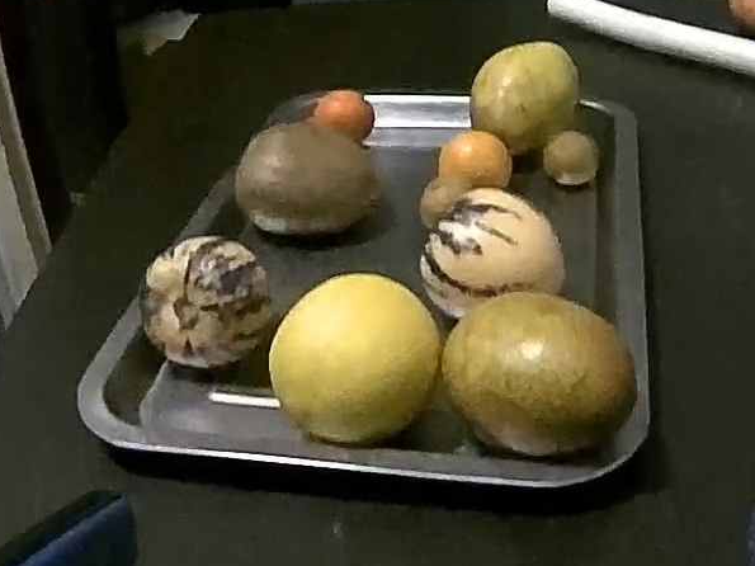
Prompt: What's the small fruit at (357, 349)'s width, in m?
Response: Approximately 0.06 m

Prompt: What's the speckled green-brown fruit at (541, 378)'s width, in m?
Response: Approximately 0.06 m

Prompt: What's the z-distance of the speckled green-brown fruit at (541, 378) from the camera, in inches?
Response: Approximately 11 in

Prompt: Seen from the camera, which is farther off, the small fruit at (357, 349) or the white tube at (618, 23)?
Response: The white tube

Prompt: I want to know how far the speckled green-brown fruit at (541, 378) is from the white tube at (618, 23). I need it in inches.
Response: Approximately 16 in

